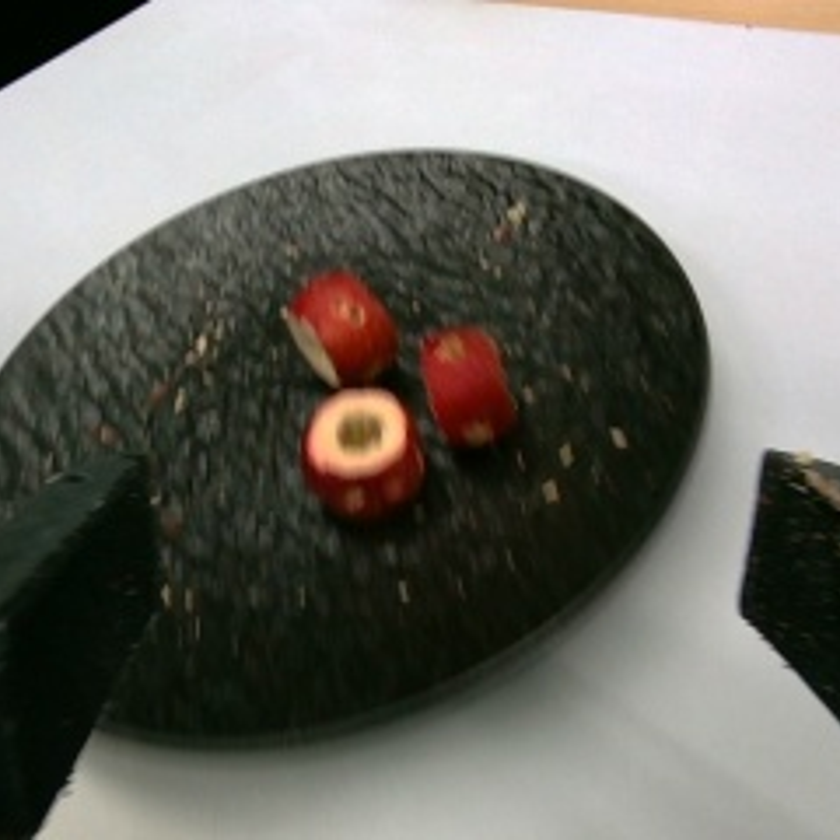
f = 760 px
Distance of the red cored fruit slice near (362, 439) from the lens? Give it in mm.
182
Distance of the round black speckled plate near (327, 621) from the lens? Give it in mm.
167
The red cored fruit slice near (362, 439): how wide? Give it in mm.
28
